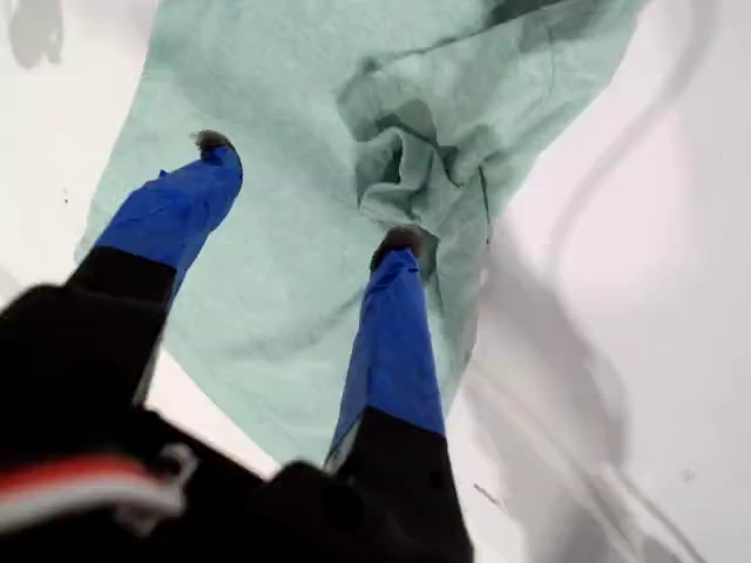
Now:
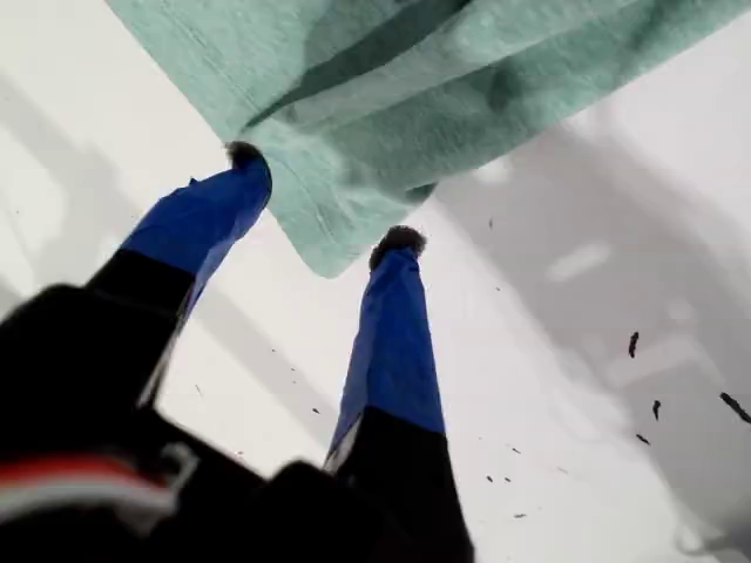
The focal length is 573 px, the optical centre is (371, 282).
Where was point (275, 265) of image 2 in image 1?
[222, 432]
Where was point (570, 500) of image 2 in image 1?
out of view
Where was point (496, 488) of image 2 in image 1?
out of view
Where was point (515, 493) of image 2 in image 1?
out of view
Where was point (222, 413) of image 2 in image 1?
out of view
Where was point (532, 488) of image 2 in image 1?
out of view
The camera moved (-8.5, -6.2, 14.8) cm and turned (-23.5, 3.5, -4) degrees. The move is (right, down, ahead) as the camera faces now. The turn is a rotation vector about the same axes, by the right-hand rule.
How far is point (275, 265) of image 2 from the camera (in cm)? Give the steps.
Same point in image 1: (222, 432)
Lens distortion: small
Corrected for the turn = (222, 432) rotated by (23.5, -3.5, 4) degrees = (185, 182)
Disparity in x = 185 − 275 = -90 px
Pixels from centre = 185 − 371 = -186 px
Depth = (focal length × move right − pixels from centre × move ahead) ÷ disparity = (573 × (-8.5) − (-186) × 14.8) ÷ (-90) = (-4870.5 − (-2752.8)) ÷ (-90) = -2117.7 ÷ (-90) = 23.5 cm
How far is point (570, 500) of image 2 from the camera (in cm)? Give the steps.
Same point in image 1: out of view, so can't triangulate
Depth ≈ 24.8 cm
